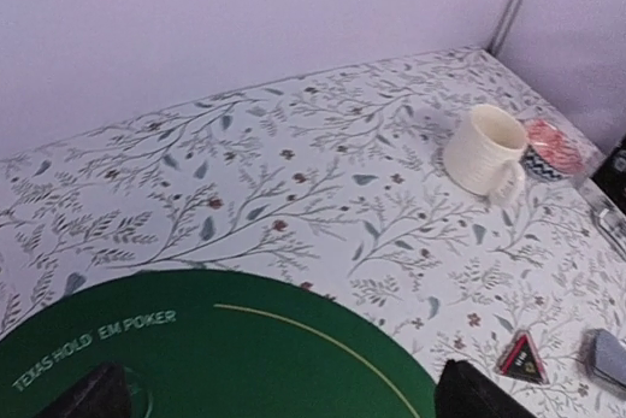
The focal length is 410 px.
- lateral move to align with the triangular marker: 25 cm right
- the cream mug left/right of gripper: Right
- fingertips to the cream mug along approach axis: 37 cm
- distance camera to the triangular marker: 35 cm
